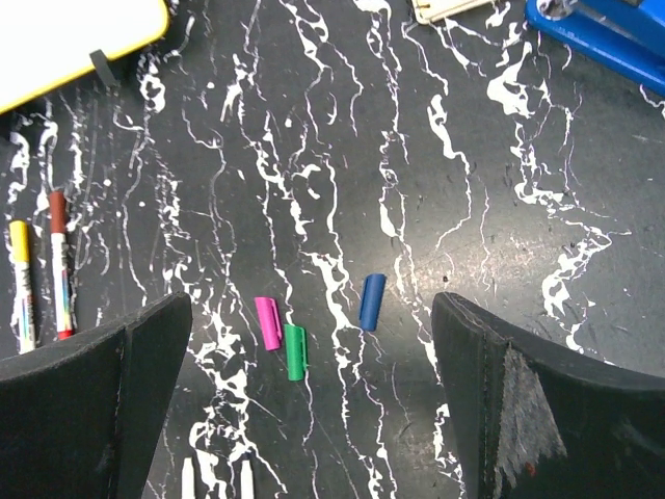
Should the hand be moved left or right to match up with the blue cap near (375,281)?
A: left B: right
B
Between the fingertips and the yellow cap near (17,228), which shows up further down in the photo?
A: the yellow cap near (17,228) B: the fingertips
B
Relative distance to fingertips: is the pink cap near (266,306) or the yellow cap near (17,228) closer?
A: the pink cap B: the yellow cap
A
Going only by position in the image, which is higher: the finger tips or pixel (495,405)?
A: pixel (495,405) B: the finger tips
B
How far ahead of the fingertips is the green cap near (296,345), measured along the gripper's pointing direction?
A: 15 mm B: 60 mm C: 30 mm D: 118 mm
B
